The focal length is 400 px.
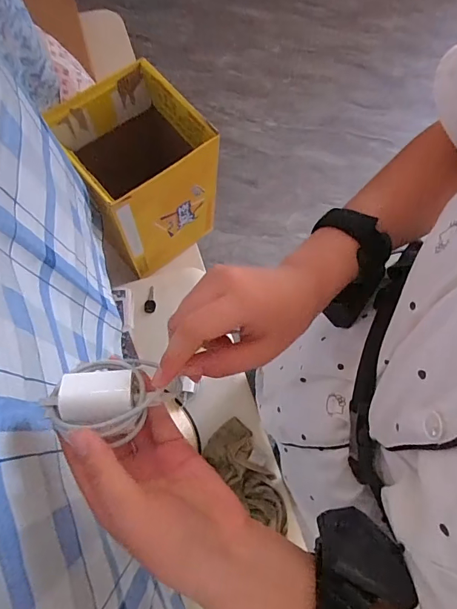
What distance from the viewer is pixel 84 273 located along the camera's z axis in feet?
1.633

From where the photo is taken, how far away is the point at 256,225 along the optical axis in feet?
4.606

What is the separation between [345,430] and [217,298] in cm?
16.6

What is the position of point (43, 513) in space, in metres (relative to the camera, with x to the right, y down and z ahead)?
(-0.116, 0.131, 0.251)

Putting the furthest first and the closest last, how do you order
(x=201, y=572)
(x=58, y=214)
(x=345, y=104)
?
(x=345, y=104)
(x=58, y=214)
(x=201, y=572)

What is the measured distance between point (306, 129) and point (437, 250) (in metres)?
1.422

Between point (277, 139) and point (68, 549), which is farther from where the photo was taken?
point (277, 139)

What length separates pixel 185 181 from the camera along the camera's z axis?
2.340 feet

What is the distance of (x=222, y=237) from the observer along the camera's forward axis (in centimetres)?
136.7

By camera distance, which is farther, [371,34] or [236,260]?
[371,34]

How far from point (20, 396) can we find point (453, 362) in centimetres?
26.7

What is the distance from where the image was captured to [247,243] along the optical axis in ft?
4.507

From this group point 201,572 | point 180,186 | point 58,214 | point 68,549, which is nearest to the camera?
point 201,572

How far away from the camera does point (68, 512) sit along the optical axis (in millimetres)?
290

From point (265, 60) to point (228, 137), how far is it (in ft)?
1.224

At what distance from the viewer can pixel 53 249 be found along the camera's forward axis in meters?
0.419

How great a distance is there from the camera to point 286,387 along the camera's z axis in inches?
15.18

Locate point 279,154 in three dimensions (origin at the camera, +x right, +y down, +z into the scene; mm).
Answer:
(189, -554, 1471)

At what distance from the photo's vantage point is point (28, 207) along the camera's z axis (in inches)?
14.92

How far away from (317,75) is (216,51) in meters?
0.399

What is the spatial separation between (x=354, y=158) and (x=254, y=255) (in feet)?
1.755

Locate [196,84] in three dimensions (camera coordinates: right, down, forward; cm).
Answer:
(-12.0, -81.8, 148.4)

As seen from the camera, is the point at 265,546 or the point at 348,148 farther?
the point at 348,148
